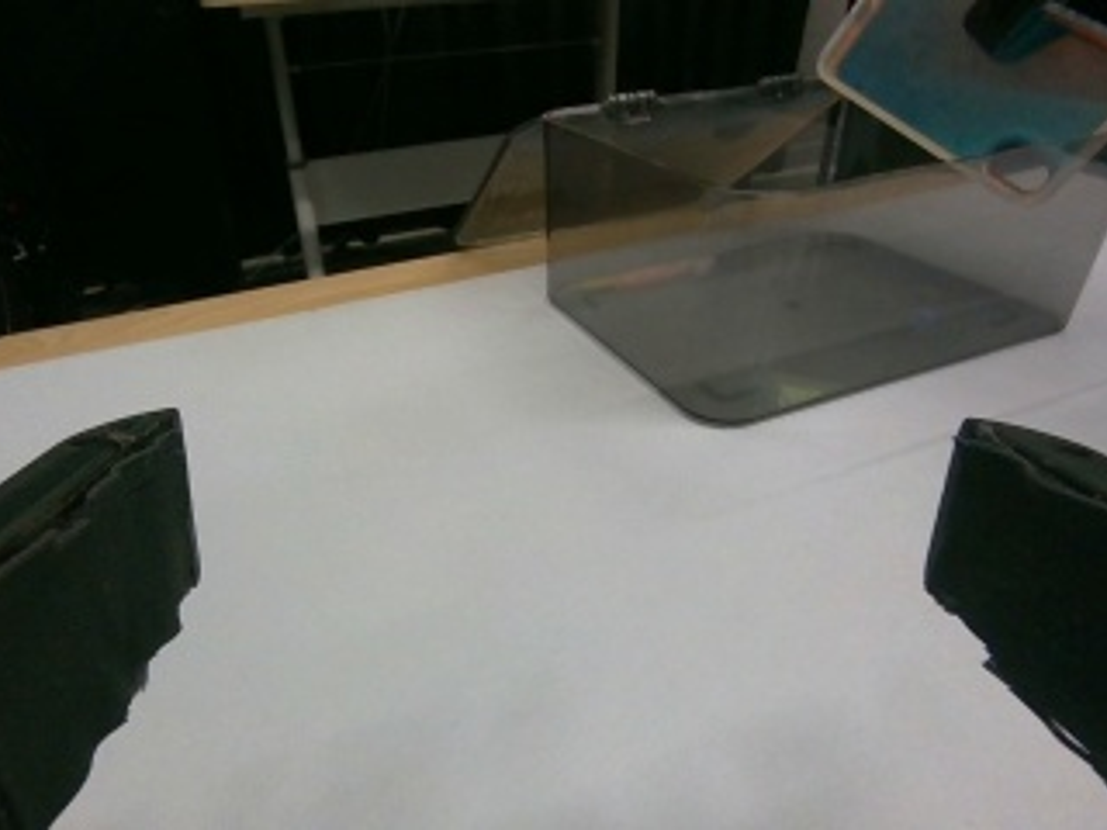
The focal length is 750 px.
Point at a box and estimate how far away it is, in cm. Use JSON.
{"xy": [790, 261], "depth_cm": 27.6}
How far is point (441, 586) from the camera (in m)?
0.245
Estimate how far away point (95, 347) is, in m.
0.447
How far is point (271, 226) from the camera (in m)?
1.829
